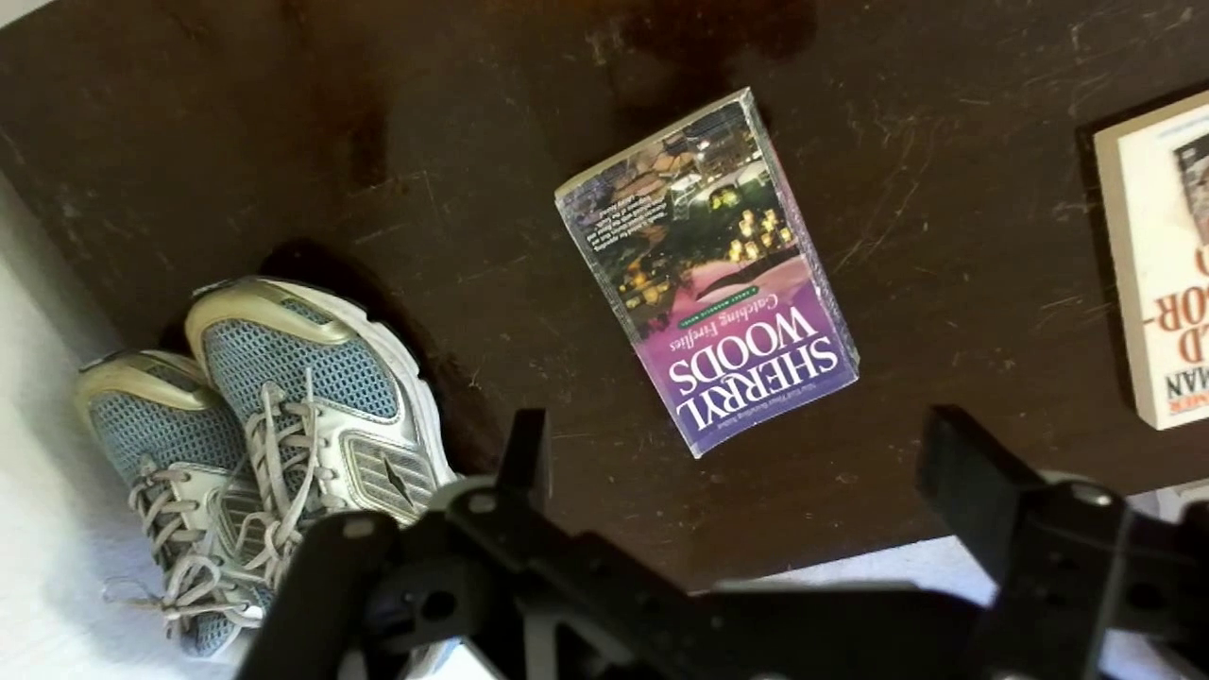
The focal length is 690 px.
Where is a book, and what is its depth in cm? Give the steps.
Pixel: (682, 218)
Edge pixels: (648, 138), (780, 413)
Size in pixels = √((780 - 648)² + (413 - 138)²) = 305 px
Actual size ≈ 17.1 cm
Depth = focal length · actual size / size in pixels = 690 · 17.1 / 305 = 38.7 cm
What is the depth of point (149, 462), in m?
0.421
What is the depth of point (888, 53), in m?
0.346
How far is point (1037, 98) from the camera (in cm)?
34.9
